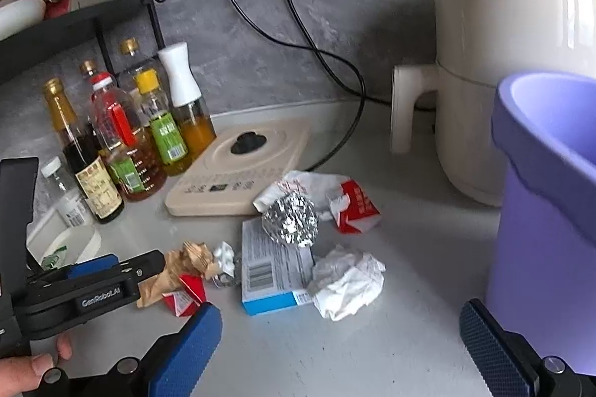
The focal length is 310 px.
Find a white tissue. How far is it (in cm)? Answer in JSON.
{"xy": [348, 279], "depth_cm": 22.7}
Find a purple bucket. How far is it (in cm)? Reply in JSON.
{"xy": [588, 292], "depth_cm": 8.8}
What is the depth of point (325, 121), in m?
0.481
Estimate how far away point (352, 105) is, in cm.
46.1
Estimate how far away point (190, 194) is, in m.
0.356
